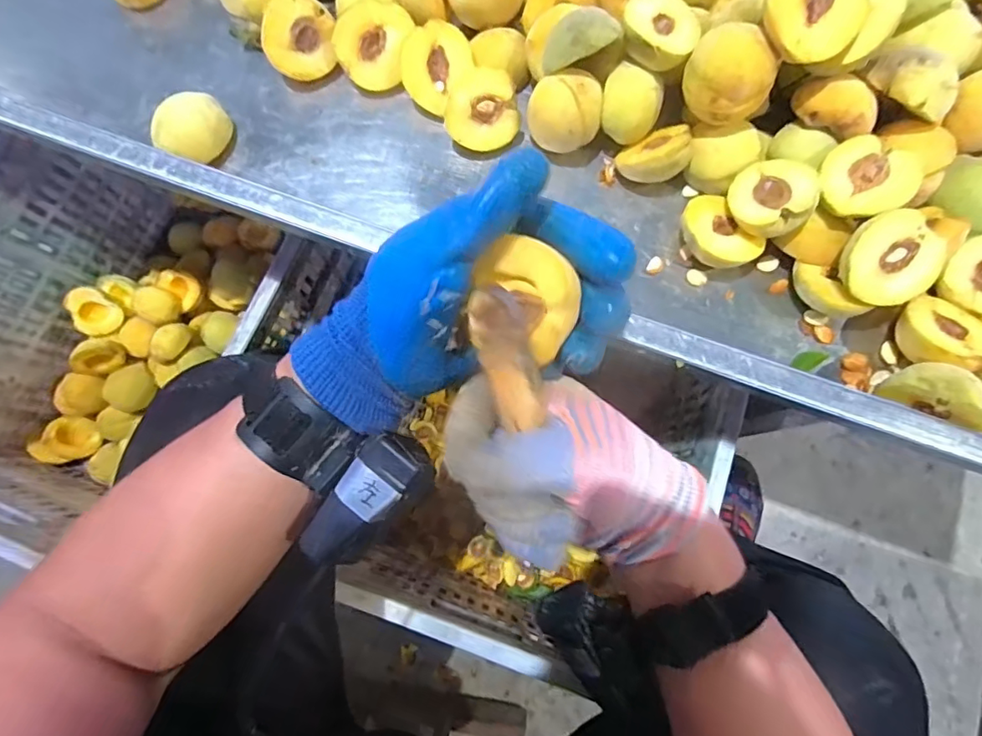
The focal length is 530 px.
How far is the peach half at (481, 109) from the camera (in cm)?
41.5
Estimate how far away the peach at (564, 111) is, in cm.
40.1
